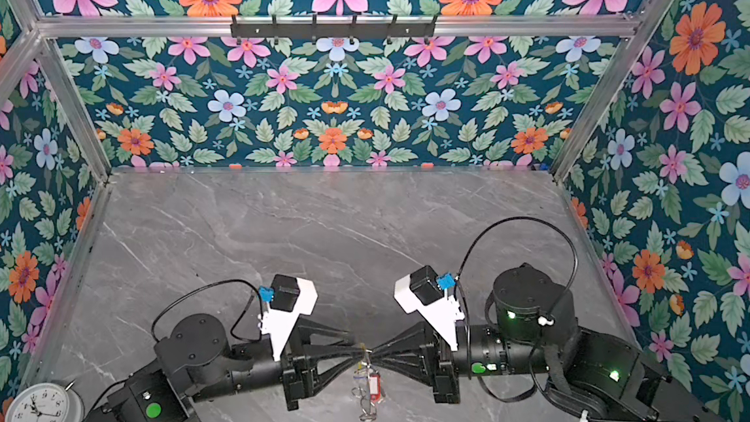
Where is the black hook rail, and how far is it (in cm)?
(355, 29), 93.3 cm
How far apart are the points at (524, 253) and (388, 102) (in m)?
0.46
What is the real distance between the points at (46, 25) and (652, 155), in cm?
123.3
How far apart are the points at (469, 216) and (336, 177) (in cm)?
33.7
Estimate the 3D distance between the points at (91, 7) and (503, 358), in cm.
93.7
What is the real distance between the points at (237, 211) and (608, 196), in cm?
85.7
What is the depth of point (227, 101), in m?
1.11
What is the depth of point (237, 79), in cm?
106.5
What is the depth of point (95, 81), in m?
1.06
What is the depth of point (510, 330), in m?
0.49
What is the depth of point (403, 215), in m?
1.15
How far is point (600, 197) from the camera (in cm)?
111.4
